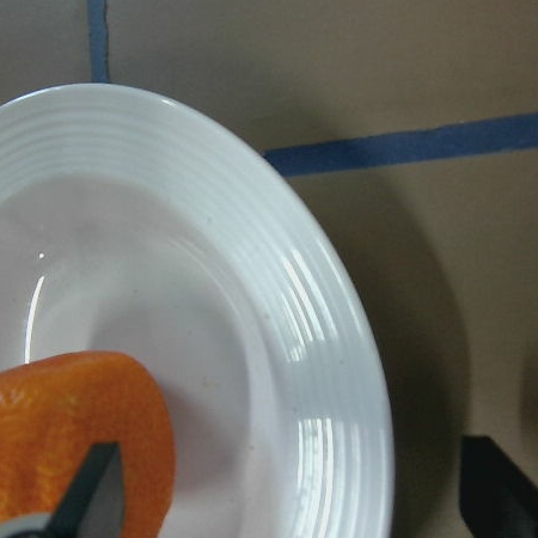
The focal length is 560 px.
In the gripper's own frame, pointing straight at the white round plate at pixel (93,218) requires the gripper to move up.
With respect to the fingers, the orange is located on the left.
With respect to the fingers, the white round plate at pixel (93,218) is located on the left.
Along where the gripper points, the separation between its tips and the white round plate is 53 millimeters.
